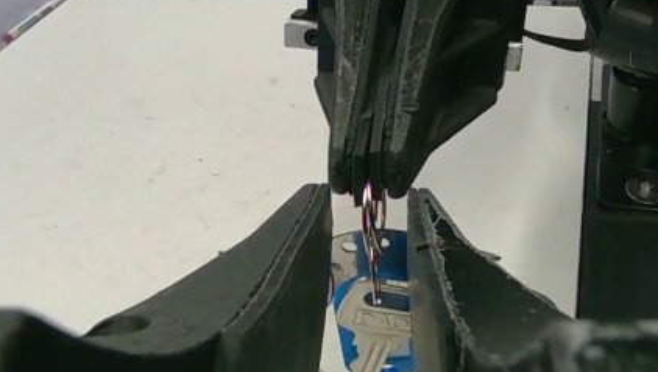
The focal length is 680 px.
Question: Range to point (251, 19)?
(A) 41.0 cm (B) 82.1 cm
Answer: (B)

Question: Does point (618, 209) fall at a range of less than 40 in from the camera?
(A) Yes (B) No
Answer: (A)

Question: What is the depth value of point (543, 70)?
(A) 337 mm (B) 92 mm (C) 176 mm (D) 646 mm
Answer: (D)

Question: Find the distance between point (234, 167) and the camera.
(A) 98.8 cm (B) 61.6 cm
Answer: (B)

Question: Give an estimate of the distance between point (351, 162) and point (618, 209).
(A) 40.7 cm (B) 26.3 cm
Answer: (A)

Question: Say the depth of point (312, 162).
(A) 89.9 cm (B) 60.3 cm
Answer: (B)

